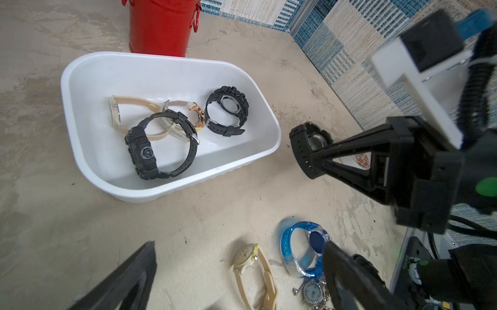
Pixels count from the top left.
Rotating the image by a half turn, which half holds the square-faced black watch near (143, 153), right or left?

Right

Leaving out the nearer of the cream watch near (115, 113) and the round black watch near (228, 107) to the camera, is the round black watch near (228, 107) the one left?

Yes

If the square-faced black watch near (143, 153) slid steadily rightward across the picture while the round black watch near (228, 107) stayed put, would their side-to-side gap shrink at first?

Yes

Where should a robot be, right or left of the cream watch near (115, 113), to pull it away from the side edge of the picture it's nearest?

Right

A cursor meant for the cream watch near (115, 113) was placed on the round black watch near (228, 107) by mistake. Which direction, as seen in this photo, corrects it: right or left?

Left

